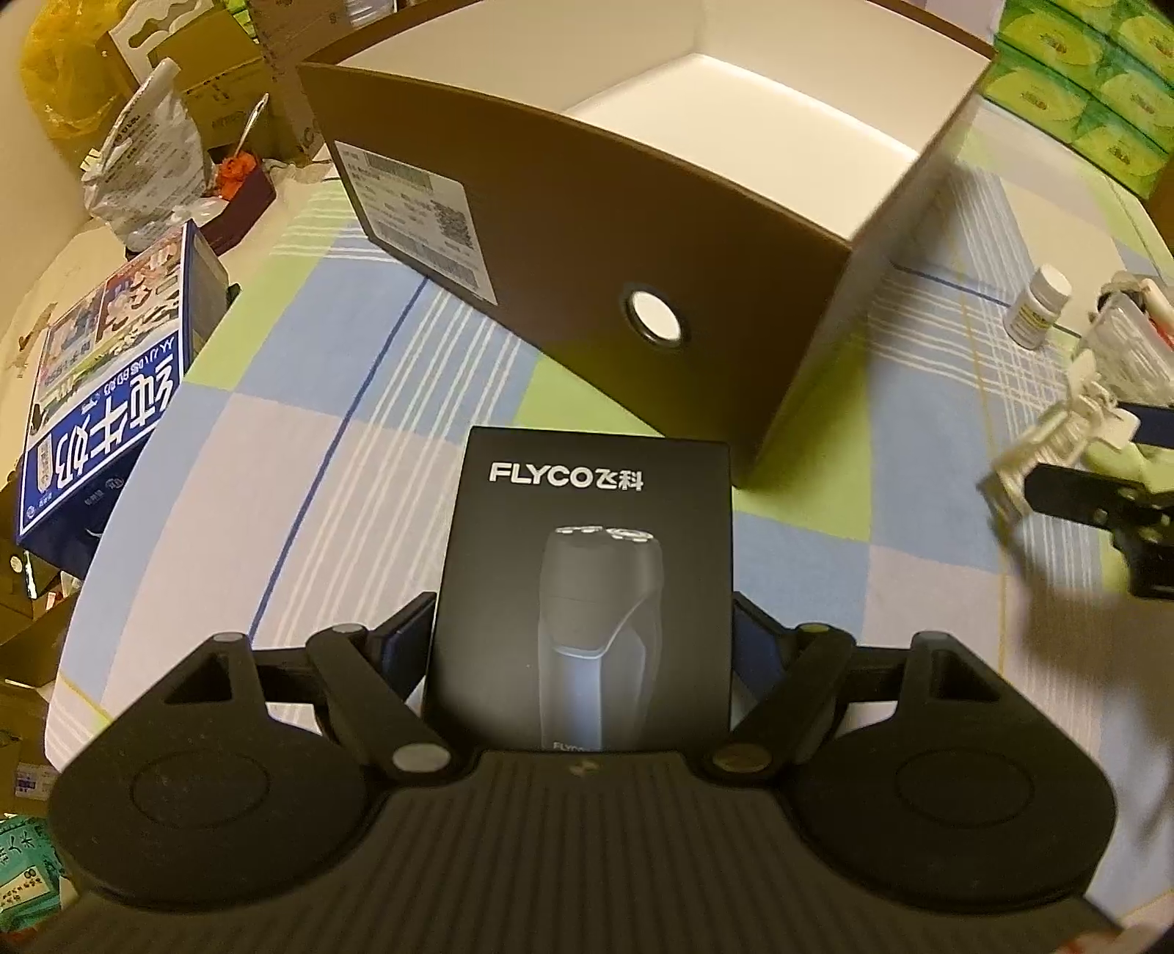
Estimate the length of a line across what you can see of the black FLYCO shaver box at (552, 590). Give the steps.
Actual span ≈ 7.4 cm
Edge pixels: (442, 584), (731, 600)
Apparent span = √((731 − 442)² + (600 − 584)²) = 289 px
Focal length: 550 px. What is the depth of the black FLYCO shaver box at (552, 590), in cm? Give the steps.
Distance from the camera = focal length × actual span / apparent span = 550 × 7.4 / 289 = 14.1 cm
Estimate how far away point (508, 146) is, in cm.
14.1
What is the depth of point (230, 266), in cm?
69.9
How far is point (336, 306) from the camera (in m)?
0.26
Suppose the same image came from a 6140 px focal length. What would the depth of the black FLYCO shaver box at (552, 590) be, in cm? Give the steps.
Distance from the camera = focal length × actual span / apparent span = 6140 × 7.4 / 289 = 157.2 cm
